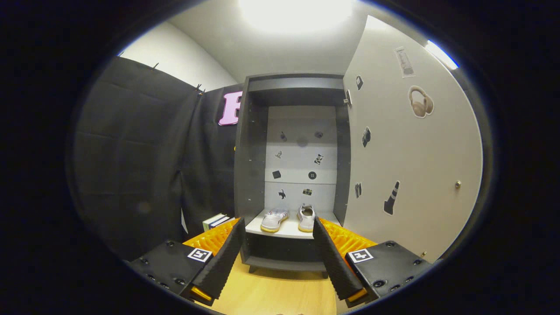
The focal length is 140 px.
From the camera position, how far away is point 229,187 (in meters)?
0.734

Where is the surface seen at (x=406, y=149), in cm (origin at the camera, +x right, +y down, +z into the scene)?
(17.9, -2.3, 15.1)

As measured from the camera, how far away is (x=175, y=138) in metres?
0.749

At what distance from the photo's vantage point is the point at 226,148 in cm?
76.2

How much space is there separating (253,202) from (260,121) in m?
0.385

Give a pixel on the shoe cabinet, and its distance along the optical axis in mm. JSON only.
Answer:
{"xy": [291, 166], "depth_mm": 683}

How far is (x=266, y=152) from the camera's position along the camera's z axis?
707 mm

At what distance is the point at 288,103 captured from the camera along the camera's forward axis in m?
0.623

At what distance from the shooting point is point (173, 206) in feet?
2.272

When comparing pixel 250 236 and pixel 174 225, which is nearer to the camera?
pixel 250 236

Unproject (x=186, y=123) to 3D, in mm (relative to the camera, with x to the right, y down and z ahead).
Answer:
(-680, -319, 804)

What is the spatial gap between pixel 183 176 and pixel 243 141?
2.177ft

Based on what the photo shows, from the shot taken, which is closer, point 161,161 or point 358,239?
point 358,239

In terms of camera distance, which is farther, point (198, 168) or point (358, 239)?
point (198, 168)

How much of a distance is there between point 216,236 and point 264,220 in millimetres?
341

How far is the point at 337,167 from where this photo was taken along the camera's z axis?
2.095 ft

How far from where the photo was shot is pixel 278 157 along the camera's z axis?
69.7cm

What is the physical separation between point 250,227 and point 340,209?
356 mm
